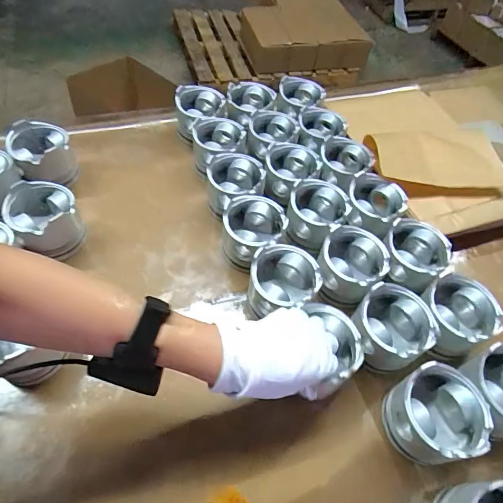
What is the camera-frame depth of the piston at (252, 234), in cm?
57.7
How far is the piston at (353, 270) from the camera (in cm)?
54.8
